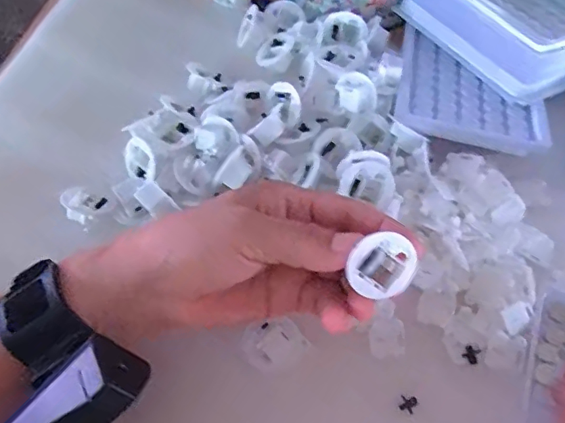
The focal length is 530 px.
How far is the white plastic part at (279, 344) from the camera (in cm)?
29.9
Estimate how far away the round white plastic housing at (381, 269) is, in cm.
24.9
